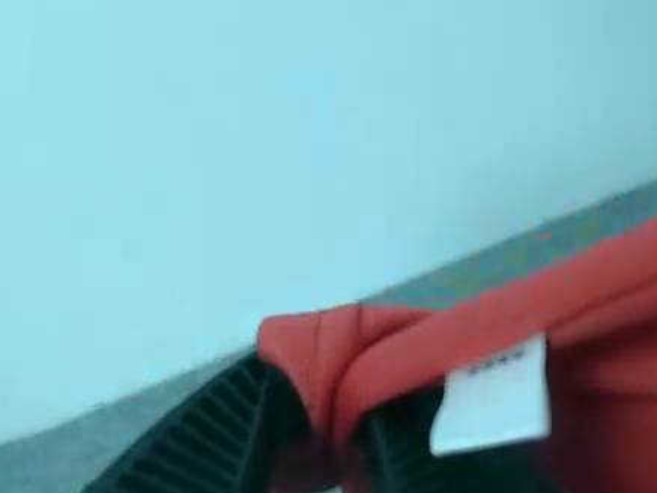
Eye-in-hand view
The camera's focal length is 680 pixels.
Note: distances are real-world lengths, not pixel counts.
Euclidean the point at <372, 248>–the point at <57, 427> = 13in.
Euclidean the point at <265, 169>–the point at <400, 301> = 7in.
Euclidean the point at <65, 317>–the point at <11, 254> = 3in.
which nearer the point at <265, 169> or the point at <57, 427> = The point at <265, 169>.
distant one of the point at <160, 102>, the point at <372, 248> = The point at <372, 248>.
the point at <65, 317> range from camera = 24in.
depth to the point at <11, 254> = 22in.
